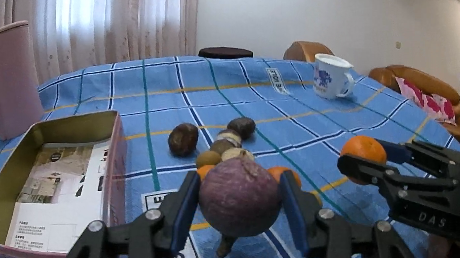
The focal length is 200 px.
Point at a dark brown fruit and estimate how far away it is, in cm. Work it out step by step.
Location: (183, 136)
Endpoints: (179, 156), (186, 123)
Size in the image = √((186 - 179)² + (156 - 123)²) = 34 px
Actual size ≈ 4.0 cm
Distance = focal length × actual size / size in the image = 200 × 4.0 / 34 = 23.5 cm
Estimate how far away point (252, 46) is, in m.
2.49
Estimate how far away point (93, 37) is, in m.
0.93
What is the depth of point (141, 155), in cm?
22.4
